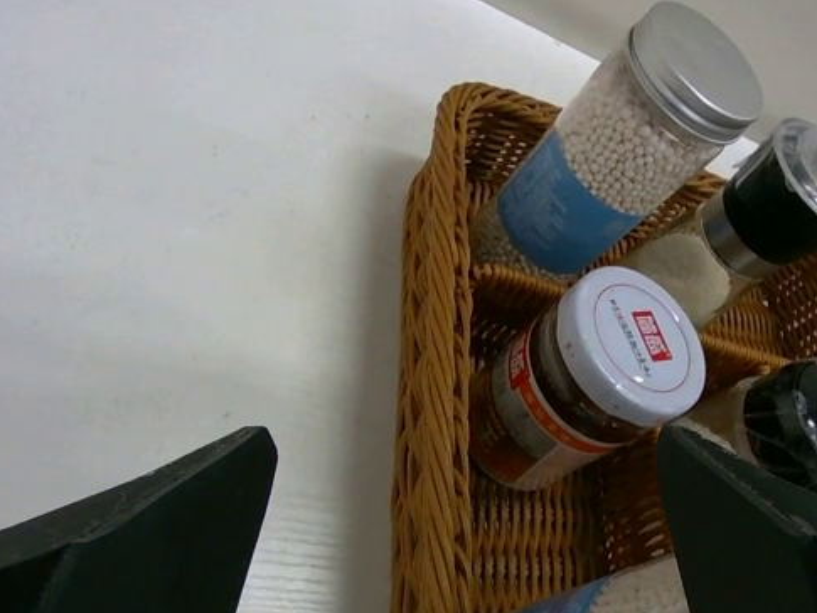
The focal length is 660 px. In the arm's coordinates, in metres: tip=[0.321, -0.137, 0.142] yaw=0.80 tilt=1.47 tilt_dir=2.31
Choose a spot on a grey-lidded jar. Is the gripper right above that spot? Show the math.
Grey-lidded jar: pixel (676, 91)
Spot straight below the gripper: (304, 578)
Offset right in the image ≈ 0.068 m
Offset up in the image ≈ 0.141 m
Image right, in the arm's axes = (cos(yaw), sin(yaw)) = (cos(0.80), sin(0.80)) = (0.697, 0.717)
Image up, in the arm's axes = (-sin(yaw), cos(yaw)) = (-0.717, 0.697)
Move = offset right × image right + offset up × image up = 0.068 × (0.697, 0.717) + 0.141 × (-0.717, 0.697) = (-0.054, 0.147) m
New position = tip + move = (0.321, -0.137) + (-0.054, 0.147) = (0.267, 0.010) m
Length of the move = √((-0.054)² + 0.147²) = 0.157 m
Lined up (within 0.02 m)? 0.157 ≥ 0.02, so no
